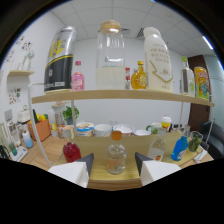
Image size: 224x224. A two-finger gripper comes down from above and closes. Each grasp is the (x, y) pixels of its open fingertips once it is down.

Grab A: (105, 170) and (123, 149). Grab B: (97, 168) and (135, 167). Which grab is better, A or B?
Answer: A

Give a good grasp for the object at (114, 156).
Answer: [[101, 157], [130, 158]]

